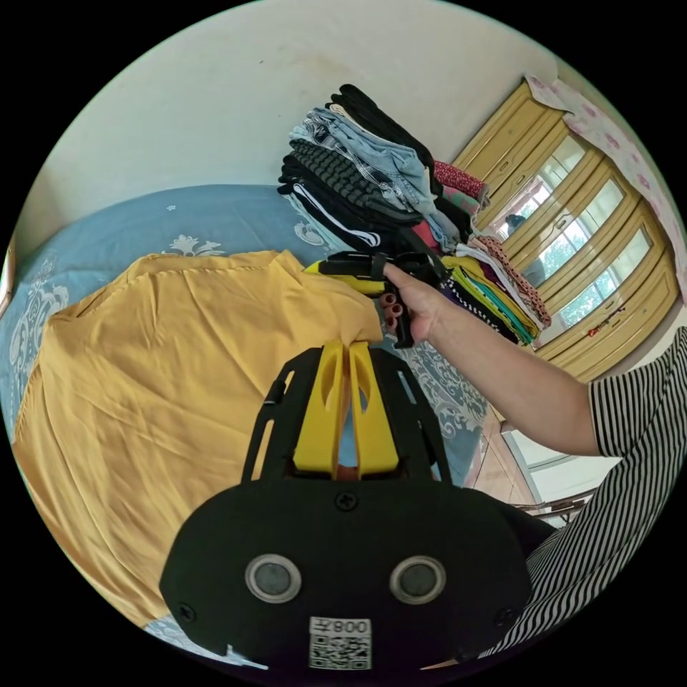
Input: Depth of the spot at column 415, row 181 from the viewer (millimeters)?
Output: roughly 380 millimetres
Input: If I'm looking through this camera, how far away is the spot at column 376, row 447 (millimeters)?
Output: roughly 67 millimetres
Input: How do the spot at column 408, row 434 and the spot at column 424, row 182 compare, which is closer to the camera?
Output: the spot at column 408, row 434
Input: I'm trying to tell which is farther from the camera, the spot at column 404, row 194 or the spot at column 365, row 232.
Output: the spot at column 365, row 232
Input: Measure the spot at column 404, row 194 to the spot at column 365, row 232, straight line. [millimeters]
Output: roughly 156 millimetres
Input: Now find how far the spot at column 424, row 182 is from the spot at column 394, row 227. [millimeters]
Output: roughly 153 millimetres
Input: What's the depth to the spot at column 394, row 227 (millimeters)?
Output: roughly 498 millimetres
